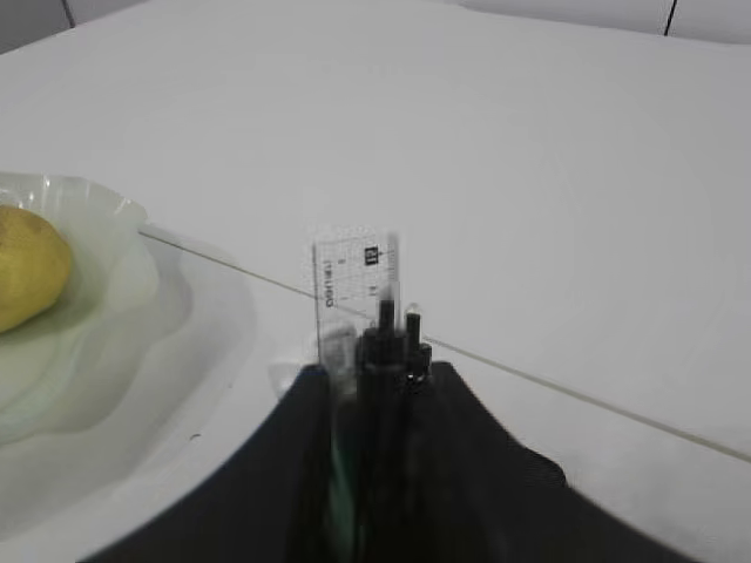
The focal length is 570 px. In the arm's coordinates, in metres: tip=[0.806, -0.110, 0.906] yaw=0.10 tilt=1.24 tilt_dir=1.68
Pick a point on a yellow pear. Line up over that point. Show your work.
Yellow pear: pixel (35, 257)
Where the gripper would land: below the picture
Offset right in the picture ≈ -0.178 m
Offset up in the picture ≈ 0.159 m
Picture right, in the arm's axes = (cos(yaw), sin(yaw)) = (cos(0.10), sin(0.10)) = (0.995, 0.100)
Picture up, in the arm's axes = (-sin(yaw), cos(yaw)) = (-0.100, 0.995)
Move = offset right × picture right + offset up × picture up = -0.178 × (0.995, 0.100) + 0.159 × (-0.100, 0.995) = (-0.193, 0.140) m
New position = tip + move = (0.806, -0.110) + (-0.193, 0.140) = (0.613, 0.030) m
Distance to move = √((-0.193)² + 0.140²) = 0.238 m
Lined up before moving (within 0.02 m)? 0.238 ≥ 0.02, so no
